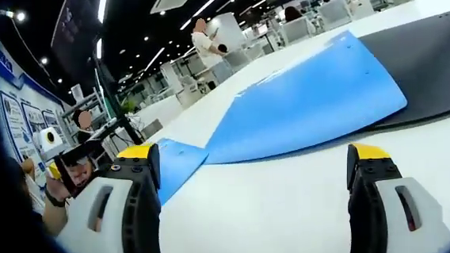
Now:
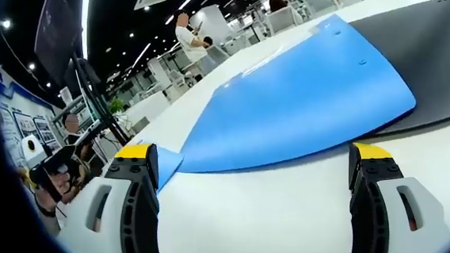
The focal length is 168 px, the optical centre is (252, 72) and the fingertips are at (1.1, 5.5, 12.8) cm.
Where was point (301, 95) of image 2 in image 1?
[313, 101]
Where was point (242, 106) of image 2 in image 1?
[262, 110]
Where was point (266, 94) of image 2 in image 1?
[283, 100]
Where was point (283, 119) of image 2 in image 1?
[297, 120]
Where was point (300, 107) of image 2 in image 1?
[312, 111]
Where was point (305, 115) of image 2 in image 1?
[315, 117]
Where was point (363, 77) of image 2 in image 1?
[366, 84]
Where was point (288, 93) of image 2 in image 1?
[301, 99]
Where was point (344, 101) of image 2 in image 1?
[347, 106]
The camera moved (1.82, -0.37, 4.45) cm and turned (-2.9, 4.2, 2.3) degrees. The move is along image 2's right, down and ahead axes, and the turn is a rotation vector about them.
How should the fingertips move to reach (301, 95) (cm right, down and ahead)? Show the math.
Match in image 1: (313, 101)
Lens distortion: small
Without the rotation = (313, 101) rotated by (2.9, -4.2, -2.3) degrees = (300, 90)
Shift in y = 90 - 95 = -5 px, too small to triangulate
Estimated depth: about 19.3 cm
Right of the camera: about 5.8 cm
Down from the camera: about 2.8 cm
Offset = (right, down, depth) - fingertips = (5.8, 2.8, 19.3) - (1.1, 5.5, 12.8) = (4.7, -2.7, 6.5) cm
Is that point where the fingertips would close? no
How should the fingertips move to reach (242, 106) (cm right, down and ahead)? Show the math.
Match in image 1: (262, 110)
Lens distortion: small
Without the rotation = (262, 110) rotated by (2.9, -4.2, -2.3) degrees = (251, 101)
Shift in x = 251 - 242 = 9 px, too small to triangulate
Estimated depth: about 27.1 cm
Right of the camera = (x - centre x) * depth / focal length = (242 - 252) * 27.1 / 168 = -1.6 cm
Down from the camera = (y - centre y) * depth / focal length = (106 - 72) * 27.1 / 168 = 5.5 cm
Offset = (right, down, depth) - fingertips = (-1.6, 5.5, 27.1) - (1.1, 5.5, 12.8) = (-2.7, 0.0, 14.3) cm
Is that point where the fingertips would close? no
